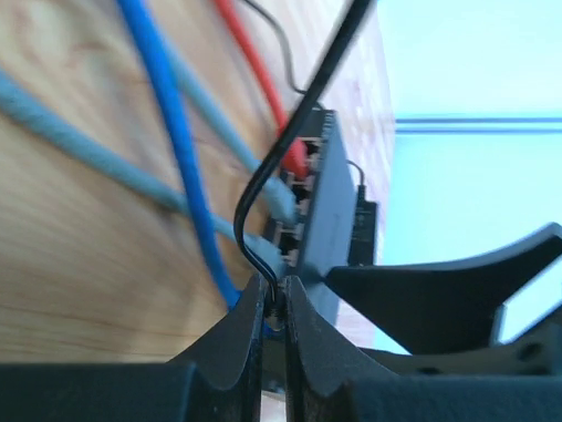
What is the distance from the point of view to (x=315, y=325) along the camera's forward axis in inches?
3.99

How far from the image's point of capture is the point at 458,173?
2.585ft

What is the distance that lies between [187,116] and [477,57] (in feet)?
1.936

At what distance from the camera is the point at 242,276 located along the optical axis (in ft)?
0.671

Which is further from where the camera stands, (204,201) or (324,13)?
(324,13)

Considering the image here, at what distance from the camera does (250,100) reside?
8.04 inches

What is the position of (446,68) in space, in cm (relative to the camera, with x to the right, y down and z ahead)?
(24.8, -21.4, 65.7)

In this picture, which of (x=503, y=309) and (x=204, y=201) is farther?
(x=503, y=309)

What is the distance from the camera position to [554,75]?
637 mm

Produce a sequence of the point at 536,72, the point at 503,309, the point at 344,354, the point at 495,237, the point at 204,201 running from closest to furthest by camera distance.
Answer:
the point at 344,354
the point at 204,201
the point at 503,309
the point at 536,72
the point at 495,237

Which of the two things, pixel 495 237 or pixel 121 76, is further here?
pixel 495 237

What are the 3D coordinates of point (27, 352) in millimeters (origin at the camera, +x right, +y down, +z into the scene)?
(-58, 33, 96)

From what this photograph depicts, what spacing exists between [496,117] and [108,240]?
795 millimetres

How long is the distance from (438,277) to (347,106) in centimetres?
22.9

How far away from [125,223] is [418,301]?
0.540ft

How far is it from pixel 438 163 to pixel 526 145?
0.148 metres

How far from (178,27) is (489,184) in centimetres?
73.9

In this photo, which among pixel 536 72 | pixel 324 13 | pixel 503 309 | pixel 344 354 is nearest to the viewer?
pixel 344 354

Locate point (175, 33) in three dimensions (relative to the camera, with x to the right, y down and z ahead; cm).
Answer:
(-3.5, -5.9, 14.6)

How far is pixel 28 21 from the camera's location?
0.094 metres

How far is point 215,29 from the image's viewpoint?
170 millimetres

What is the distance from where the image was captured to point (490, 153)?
779 mm

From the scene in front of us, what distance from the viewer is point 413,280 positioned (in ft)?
0.748
